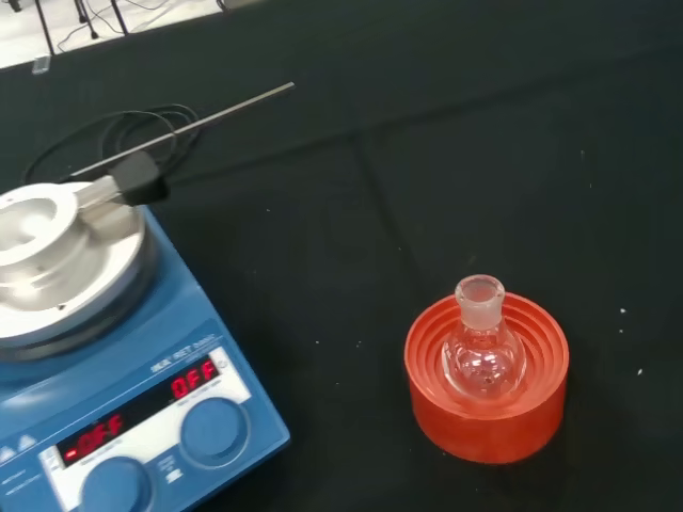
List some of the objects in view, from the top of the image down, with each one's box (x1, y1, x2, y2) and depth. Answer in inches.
1. blue hotplate stirrer: [0, 153, 289, 512]; 15.9 in
2. red flask stand: [404, 293, 569, 464]; 14.2 in

